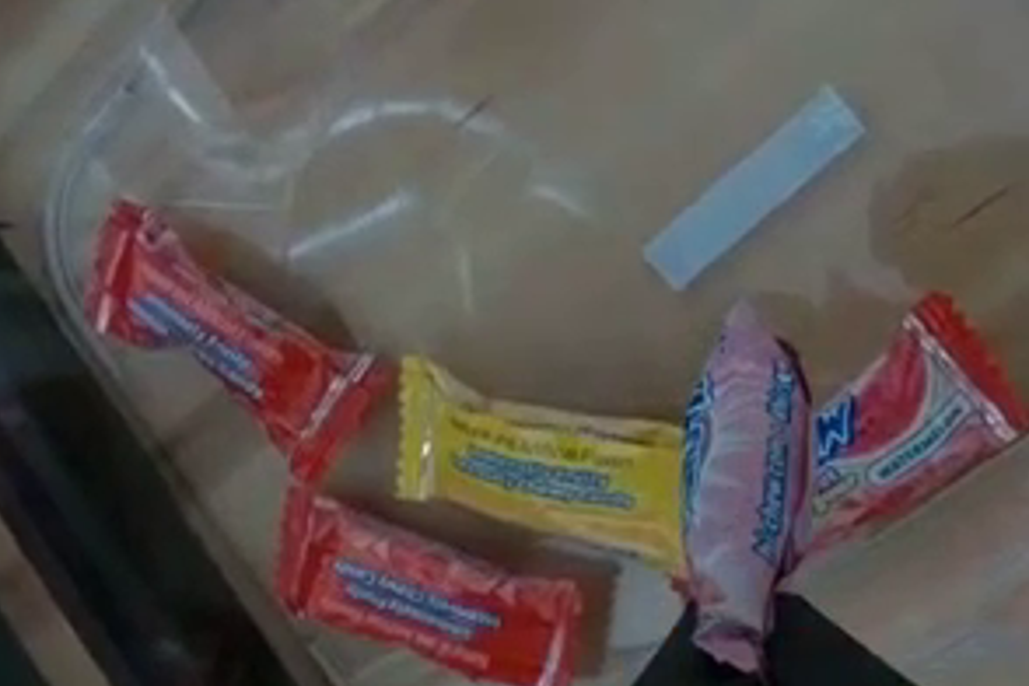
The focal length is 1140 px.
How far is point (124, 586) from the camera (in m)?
0.211
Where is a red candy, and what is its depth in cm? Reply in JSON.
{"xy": [309, 386], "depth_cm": 19.5}
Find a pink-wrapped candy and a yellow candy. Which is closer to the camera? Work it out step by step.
Pink-wrapped candy: at (750, 397), depth ≈ 11.6 cm
Yellow candy: at (565, 474), depth ≈ 18.0 cm
Depths: 11.6 < 18.0
Answer: pink-wrapped candy
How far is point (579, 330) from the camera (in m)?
0.192
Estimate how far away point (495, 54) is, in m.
0.188
